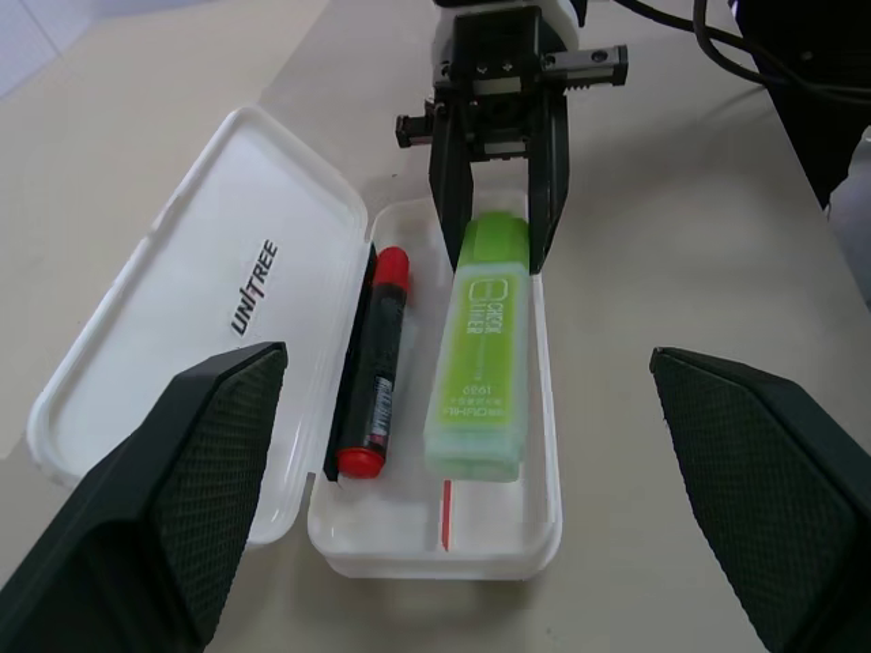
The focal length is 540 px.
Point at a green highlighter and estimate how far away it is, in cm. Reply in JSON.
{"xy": [479, 351], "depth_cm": 17.1}
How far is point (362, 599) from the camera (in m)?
0.182
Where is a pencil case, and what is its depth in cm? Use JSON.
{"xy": [272, 272], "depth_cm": 22.5}
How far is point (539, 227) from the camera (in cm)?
20.1
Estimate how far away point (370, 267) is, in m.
0.274
